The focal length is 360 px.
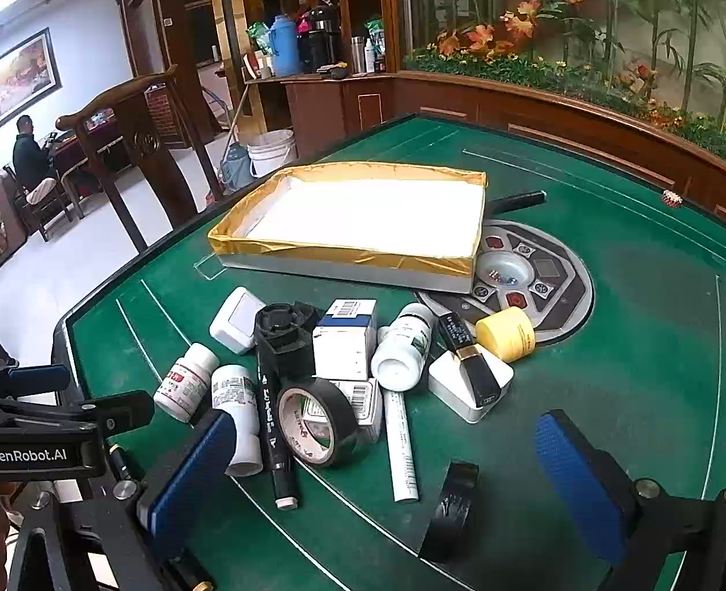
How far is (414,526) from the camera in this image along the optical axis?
0.19 metres

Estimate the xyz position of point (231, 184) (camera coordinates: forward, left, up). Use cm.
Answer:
(212.7, 85.9, 72.4)

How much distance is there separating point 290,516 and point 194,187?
9.244 feet

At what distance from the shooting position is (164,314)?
1.161 ft

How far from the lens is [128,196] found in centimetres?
273.1

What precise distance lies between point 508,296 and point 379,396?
166 millimetres

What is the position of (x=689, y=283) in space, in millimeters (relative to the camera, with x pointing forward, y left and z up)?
(297, -398, 20)

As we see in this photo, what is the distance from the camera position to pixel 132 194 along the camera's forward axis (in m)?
2.74

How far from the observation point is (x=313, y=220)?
0.44 metres

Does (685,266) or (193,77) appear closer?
(685,266)

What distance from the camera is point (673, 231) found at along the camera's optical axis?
0.37m

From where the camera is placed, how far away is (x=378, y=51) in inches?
53.79

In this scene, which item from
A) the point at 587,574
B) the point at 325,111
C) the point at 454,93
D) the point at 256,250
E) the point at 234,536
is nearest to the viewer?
the point at 587,574

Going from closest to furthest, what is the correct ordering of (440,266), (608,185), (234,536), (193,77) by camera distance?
(234,536)
(440,266)
(608,185)
(193,77)

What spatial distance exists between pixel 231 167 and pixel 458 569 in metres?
2.30

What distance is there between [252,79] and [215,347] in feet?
6.73

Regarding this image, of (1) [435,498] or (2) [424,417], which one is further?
(2) [424,417]

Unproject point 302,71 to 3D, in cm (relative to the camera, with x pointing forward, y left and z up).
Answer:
(158.0, 33.1, 116.8)

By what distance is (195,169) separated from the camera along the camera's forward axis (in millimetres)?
2841

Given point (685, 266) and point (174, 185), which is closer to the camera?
point (685, 266)

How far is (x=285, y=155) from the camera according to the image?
6.410ft

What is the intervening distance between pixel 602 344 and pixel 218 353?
0.35 m

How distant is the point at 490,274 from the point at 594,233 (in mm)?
177
